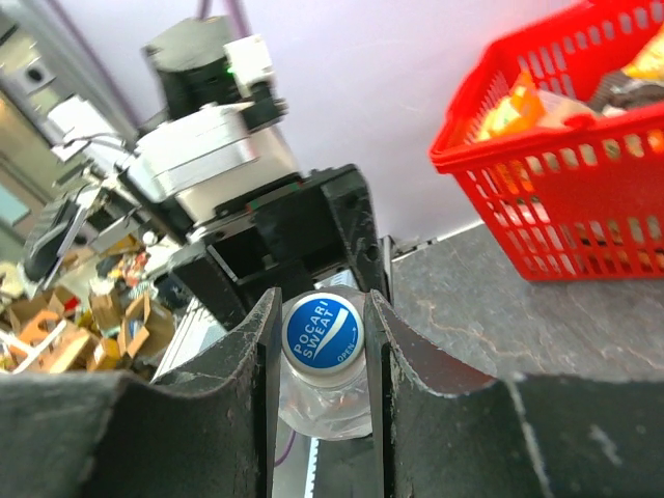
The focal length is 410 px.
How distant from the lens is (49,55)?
2.091 ft

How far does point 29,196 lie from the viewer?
4414 mm

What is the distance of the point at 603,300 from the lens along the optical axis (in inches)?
18.71

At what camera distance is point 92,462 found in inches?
1.22

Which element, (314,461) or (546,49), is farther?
(546,49)

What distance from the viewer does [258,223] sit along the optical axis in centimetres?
21.1

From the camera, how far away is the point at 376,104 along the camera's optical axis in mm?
678

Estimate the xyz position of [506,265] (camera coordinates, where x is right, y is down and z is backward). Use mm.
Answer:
(260, 22, -597)

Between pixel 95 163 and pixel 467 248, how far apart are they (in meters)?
4.281

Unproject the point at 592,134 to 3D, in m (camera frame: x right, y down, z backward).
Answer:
(0.224, -0.099, -0.343)

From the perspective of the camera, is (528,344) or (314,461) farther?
(528,344)

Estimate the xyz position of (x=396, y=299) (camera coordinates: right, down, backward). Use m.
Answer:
(0.110, 0.081, -0.674)

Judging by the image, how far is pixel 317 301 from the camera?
13.2cm

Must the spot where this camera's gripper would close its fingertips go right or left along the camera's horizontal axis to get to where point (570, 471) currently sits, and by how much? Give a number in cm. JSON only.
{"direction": "right", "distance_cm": 2.0}

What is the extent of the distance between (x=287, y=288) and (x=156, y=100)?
0.598 metres

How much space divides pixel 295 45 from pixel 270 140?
1.699 feet

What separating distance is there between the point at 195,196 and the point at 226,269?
48mm

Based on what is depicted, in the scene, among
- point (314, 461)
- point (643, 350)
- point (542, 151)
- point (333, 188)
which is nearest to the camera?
point (314, 461)

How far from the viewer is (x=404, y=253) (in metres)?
0.775

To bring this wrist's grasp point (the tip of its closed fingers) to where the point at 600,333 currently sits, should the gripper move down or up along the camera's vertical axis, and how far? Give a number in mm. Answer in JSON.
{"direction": "down", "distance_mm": 75}

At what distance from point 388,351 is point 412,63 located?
63.6 cm

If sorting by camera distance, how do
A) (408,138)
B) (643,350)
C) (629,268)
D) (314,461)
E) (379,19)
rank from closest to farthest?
(314,461) < (643,350) < (629,268) < (379,19) < (408,138)

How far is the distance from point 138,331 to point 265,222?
2.640 metres

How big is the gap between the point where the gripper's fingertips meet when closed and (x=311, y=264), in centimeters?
10.5

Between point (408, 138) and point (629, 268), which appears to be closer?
point (629, 268)

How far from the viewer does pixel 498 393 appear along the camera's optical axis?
0.033 m

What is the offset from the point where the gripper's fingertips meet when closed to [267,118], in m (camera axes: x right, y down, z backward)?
(-0.024, -0.072, -0.018)
